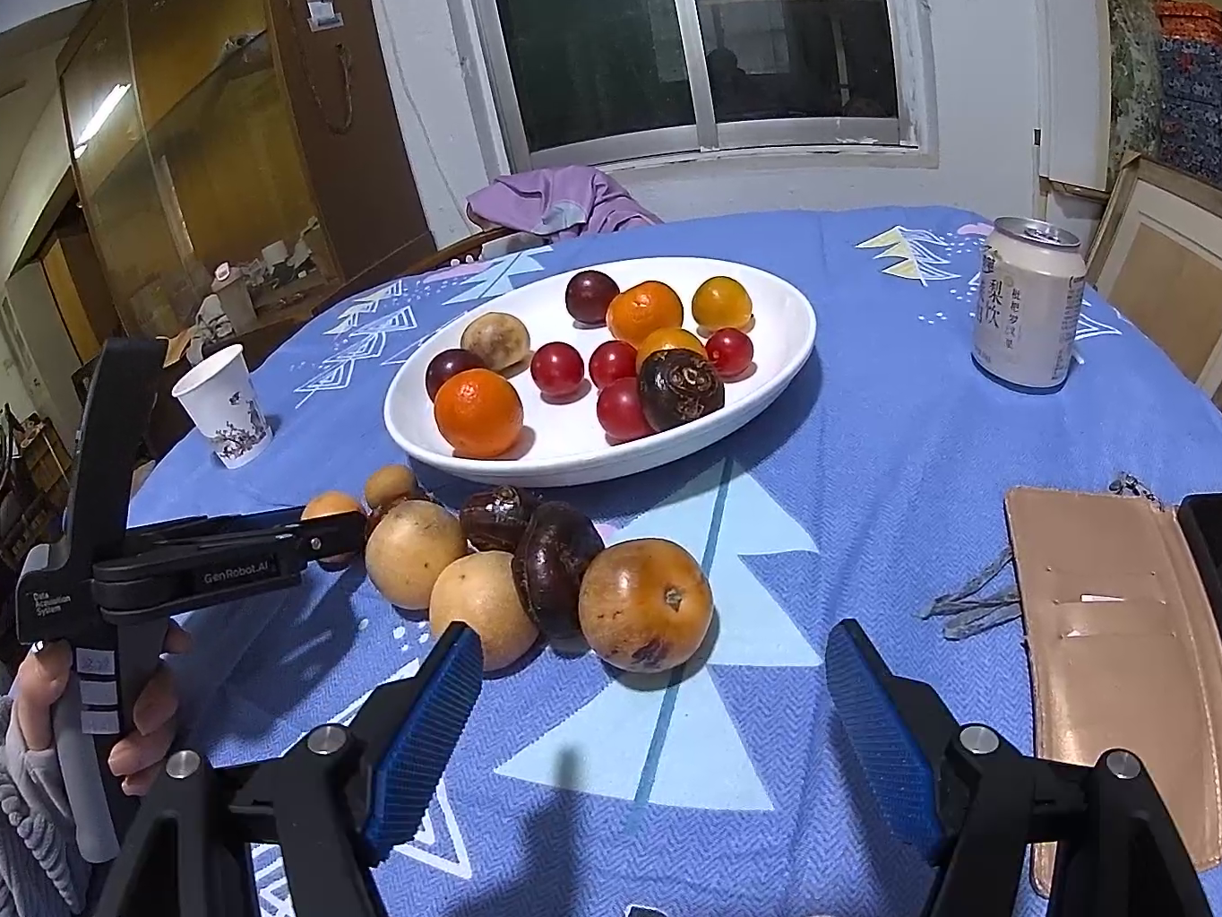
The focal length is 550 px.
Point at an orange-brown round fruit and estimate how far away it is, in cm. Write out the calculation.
Location: (645, 599)
Opposite edges: (579, 605), (712, 605)
Size in the image = 712 - 579 = 133 px
Real size ≈ 4.2 cm
Distance = focal length × real size / size in the image = 550 × 4.2 / 133 = 17.4 cm
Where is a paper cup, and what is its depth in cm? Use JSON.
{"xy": [217, 396], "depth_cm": 31.8}
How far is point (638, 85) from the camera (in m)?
1.192
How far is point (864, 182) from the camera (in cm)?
115.1
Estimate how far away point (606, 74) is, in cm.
118.4
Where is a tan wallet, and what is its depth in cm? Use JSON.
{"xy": [1088, 607], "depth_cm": 15.1}
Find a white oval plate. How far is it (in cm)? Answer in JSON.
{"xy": [785, 319], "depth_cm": 31.5}
